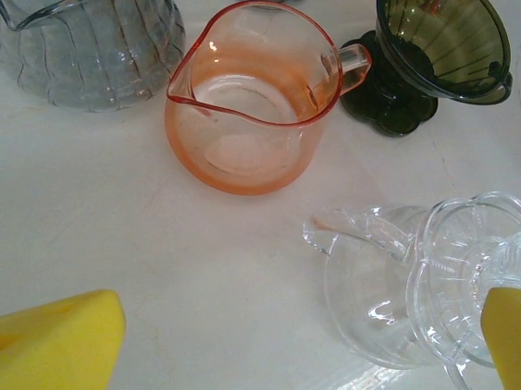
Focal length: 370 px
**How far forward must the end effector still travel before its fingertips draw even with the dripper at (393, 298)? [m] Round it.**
In the gripper's forward direction, the gap from the tips to the dripper at (393, 298) measures 0.13 meters.

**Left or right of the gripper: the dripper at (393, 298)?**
For alignment with the dripper at (393, 298), the direction of travel is right.

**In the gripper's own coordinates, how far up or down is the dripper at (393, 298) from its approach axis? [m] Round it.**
The up/down offset of the dripper at (393, 298) from the tool axis, in the gripper's frame, is 0.12 meters down.

